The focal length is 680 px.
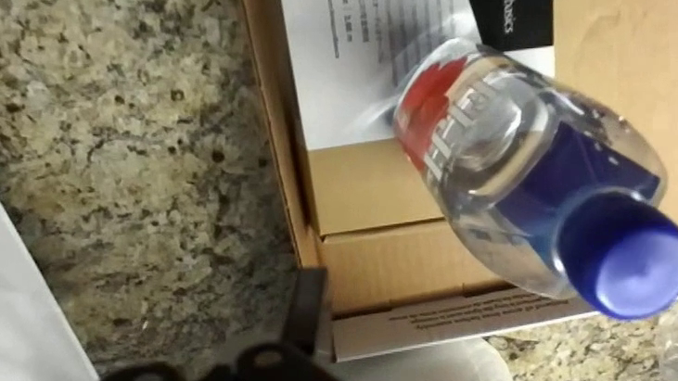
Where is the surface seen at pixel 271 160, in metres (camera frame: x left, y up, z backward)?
(0.035, 0.015, -0.366)

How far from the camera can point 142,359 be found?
1.317ft

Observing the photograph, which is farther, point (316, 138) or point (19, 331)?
point (316, 138)

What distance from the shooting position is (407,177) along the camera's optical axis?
0.345 meters

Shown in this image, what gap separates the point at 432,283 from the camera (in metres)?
0.396

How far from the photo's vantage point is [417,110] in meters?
0.282

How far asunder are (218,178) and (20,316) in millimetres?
118

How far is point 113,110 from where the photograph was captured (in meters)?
0.352

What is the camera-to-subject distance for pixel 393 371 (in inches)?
14.38

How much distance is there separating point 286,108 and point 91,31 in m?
0.098

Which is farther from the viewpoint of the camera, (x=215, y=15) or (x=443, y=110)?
(x=215, y=15)

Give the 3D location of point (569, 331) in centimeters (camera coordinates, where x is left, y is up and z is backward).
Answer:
(-14.7, -9.0, -42.0)

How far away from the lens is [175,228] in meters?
0.375

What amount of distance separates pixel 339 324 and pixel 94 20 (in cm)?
20.2

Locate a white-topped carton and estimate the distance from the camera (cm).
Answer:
(329, 6), 31.4 cm

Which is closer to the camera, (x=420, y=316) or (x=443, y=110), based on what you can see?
(x=443, y=110)

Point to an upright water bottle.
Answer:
(535, 172)

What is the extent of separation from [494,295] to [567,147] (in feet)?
0.705

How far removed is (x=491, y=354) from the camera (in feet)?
1.312
